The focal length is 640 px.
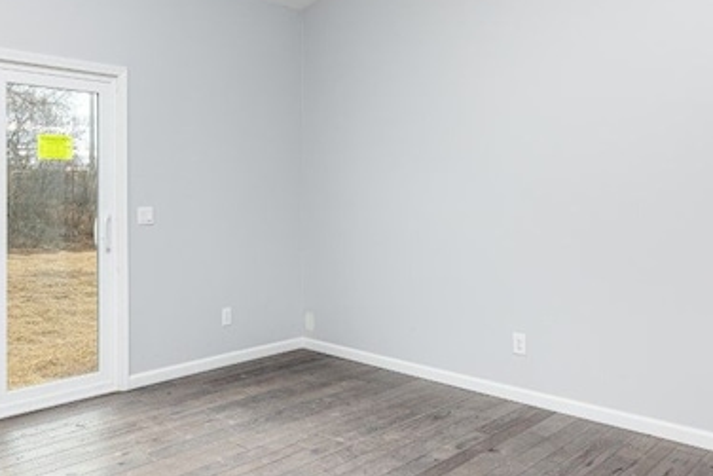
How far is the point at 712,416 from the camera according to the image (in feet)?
11.9

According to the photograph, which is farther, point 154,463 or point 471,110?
point 471,110

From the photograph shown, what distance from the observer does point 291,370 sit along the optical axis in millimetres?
4782

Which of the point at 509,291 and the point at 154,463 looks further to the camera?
the point at 509,291

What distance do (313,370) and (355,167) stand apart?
1564mm

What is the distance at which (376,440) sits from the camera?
351cm

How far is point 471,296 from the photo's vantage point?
443cm

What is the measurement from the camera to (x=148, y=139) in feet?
13.9

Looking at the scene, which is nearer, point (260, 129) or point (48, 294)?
point (48, 294)

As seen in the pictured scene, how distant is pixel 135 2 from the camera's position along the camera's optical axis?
409cm

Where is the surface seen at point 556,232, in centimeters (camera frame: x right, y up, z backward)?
(117, 4, -406)

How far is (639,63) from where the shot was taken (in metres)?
3.70

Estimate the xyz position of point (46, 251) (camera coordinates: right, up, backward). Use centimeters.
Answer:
(-194, -9, -382)

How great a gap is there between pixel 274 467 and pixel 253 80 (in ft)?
9.76

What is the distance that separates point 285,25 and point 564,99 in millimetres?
2356

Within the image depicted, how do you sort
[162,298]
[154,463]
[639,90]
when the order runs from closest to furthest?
[154,463] < [639,90] < [162,298]

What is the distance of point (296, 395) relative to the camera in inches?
166

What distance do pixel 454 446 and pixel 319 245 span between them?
2.25 meters

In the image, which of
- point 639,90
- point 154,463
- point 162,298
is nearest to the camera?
point 154,463

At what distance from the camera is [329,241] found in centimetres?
526

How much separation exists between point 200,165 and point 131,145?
593 mm

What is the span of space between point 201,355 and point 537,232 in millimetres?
2460

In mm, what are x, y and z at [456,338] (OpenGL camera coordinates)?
(648, -668, -4533)
